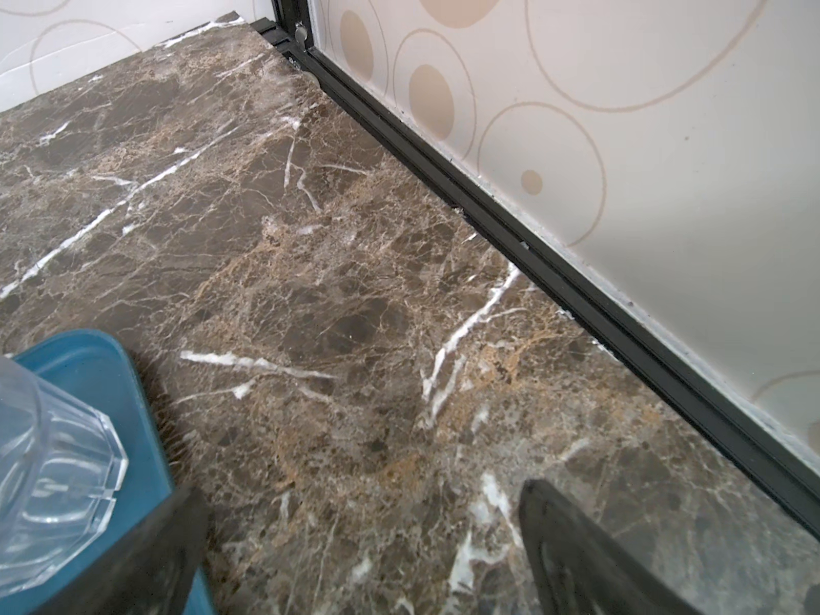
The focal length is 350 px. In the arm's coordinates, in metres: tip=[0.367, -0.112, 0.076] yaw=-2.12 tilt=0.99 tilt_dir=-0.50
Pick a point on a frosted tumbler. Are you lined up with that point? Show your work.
Frosted tumbler: at (0, 462)
Spot straight below the gripper: (375, 508)
Error right in the picture ≈ -0.109 m
Error up in the picture ≈ 0.010 m
Picture right, in the arm's axes = (cos(yaw), sin(yaw)) = (cos(-2.12), sin(-2.12)) = (-0.522, -0.853)
Picture up, in the arm's axes = (-sin(yaw), cos(yaw)) = (0.853, -0.522)
Move = error right × picture right + error up × picture up = -0.109 × (-0.522, -0.853) + 0.010 × (0.853, -0.522) = (0.065, 0.088) m
Target = tip + move = (0.367, -0.112) + (0.065, 0.088) = (0.432, -0.024) m
Distance to move = √(0.065² + 0.088²) = 0.109 m
Lined up (within 0.02 m)? 0.109 ≥ 0.02, so no
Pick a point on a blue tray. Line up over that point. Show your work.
Blue tray: at (82, 360)
Spot straight below the gripper: (375, 508)
Error right in the picture ≈ -0.157 m
Error up in the picture ≈ 0.065 m
Picture right, in the arm's axes = (cos(yaw), sin(yaw)) = (cos(-2.12), sin(-2.12)) = (-0.522, -0.853)
Picture up, in the arm's axes = (-sin(yaw), cos(yaw)) = (0.853, -0.522)
Move = error right × picture right + error up × picture up = -0.157 × (-0.522, -0.853) + 0.065 × (0.853, -0.522) = (0.137, 0.100) m
Target = tip + move = (0.367, -0.112) + (0.137, 0.100) = (0.504, -0.012) m
Distance to move = √(0.137² + 0.100²) = 0.170 m
Lined up before the move (within 0.02 m)? 0.170 ≥ 0.02, so no
